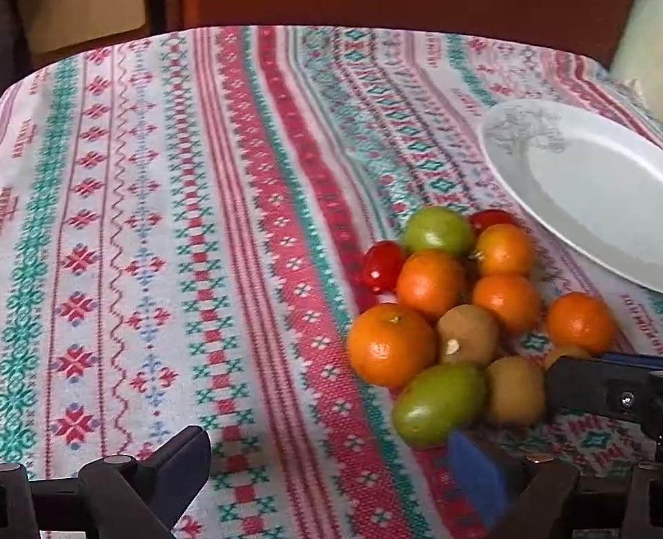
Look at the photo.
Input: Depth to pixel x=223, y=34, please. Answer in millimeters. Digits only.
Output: 345
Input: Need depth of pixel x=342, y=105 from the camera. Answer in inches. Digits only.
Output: 13
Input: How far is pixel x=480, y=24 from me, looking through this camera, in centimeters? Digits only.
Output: 41
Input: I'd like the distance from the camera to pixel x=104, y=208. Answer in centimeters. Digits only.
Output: 24
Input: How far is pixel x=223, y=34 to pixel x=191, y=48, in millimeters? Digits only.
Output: 26
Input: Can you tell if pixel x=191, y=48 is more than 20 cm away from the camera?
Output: Yes
